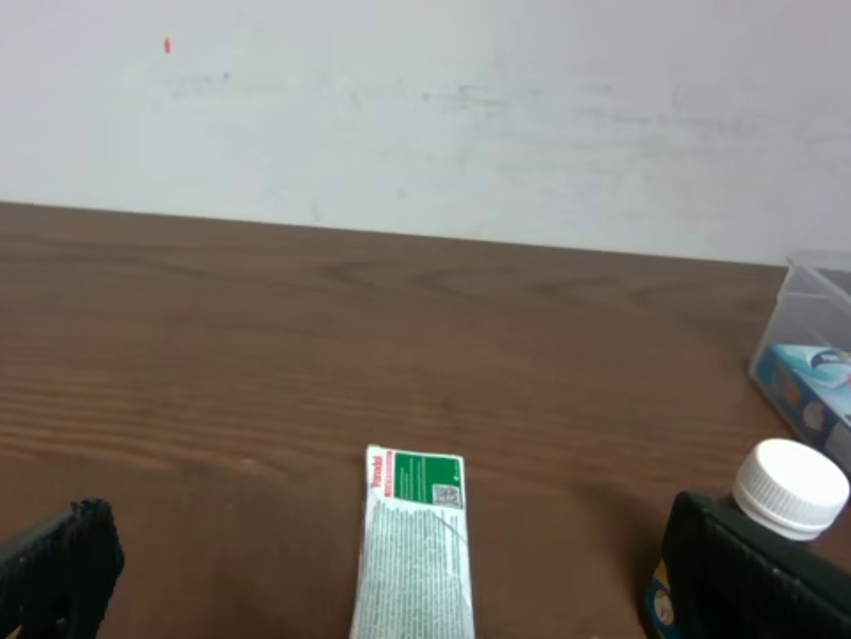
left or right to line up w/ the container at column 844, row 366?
right
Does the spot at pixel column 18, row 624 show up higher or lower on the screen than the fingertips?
lower
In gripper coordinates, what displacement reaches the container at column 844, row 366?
29.3 centimeters to the right, 11.1 centimeters down, 24.0 centimeters forward
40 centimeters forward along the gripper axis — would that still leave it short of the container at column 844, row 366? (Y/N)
N
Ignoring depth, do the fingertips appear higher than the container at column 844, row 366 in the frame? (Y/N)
N
